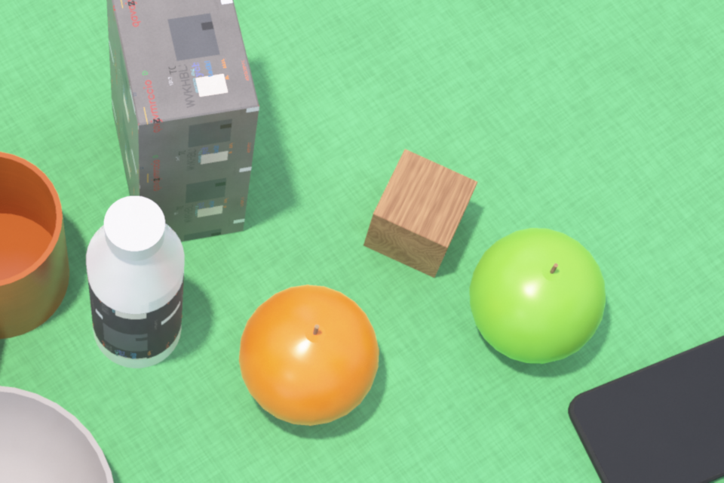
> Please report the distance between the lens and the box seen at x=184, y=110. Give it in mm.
788 millimeters.
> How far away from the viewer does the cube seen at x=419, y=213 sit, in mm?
906 millimeters.
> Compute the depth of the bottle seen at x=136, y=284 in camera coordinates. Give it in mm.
794 millimeters.
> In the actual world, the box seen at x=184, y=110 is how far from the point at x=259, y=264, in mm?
168 millimeters.
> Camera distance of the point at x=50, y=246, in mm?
835 millimeters.
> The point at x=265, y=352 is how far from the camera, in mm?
844 millimeters.
